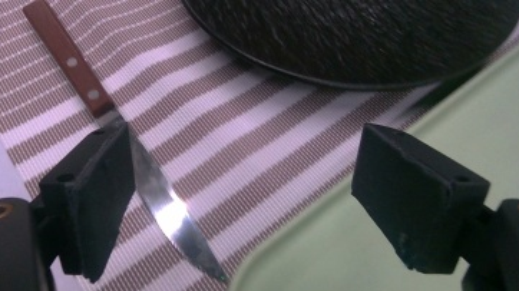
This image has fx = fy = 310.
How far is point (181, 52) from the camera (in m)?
0.187
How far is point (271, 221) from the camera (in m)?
0.147
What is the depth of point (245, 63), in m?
0.184
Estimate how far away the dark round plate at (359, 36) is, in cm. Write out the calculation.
Physical span ~ 14.2 cm
Edge pixels: (227, 45), (499, 45)
Span in pixels = 499 - 227 = 272 px
Distance = focal length * physical span / span in pixels = 310 * 14.2 / 272 = 16.2 cm
